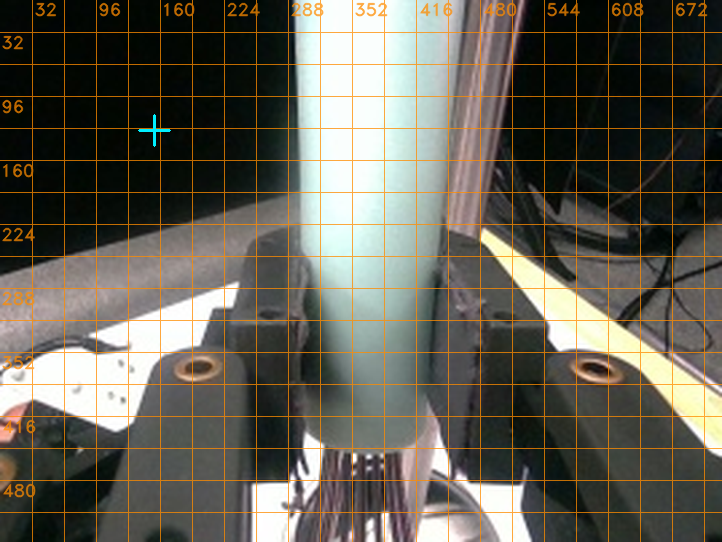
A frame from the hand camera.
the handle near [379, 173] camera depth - 0.08 m
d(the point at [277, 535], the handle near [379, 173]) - 0.36 m
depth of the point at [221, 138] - 1.42 m
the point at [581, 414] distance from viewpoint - 0.07 m
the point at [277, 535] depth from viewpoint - 0.38 m
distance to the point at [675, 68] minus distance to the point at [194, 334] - 0.89 m
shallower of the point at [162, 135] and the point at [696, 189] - the point at [162, 135]
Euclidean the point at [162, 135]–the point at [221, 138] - 0.15 m
